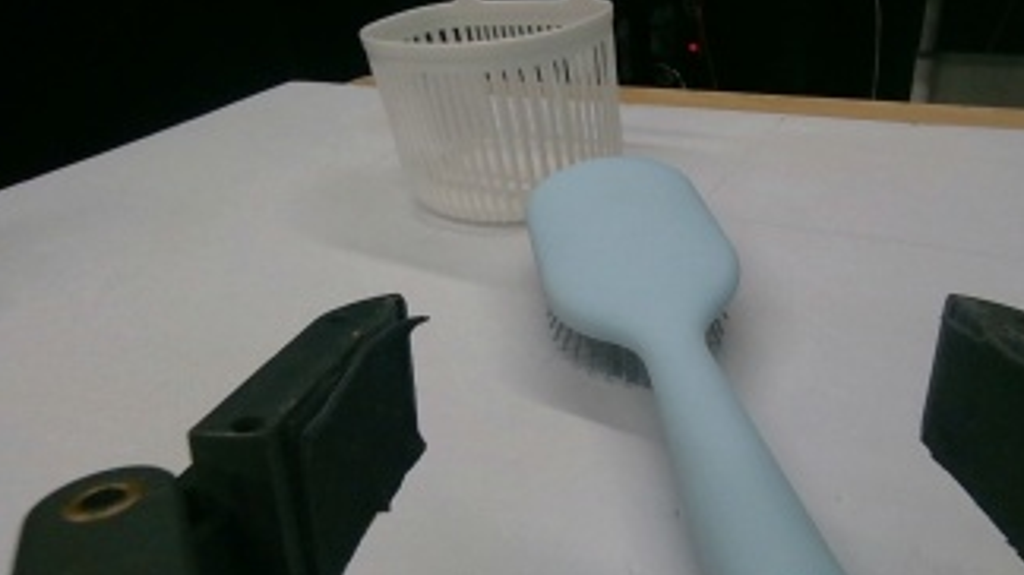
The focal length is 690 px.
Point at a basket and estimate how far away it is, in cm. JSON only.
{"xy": [491, 93], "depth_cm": 31.0}
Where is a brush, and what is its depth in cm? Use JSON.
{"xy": [633, 254], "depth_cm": 24.4}
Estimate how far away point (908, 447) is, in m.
0.206
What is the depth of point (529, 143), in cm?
32.9
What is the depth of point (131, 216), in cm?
42.9
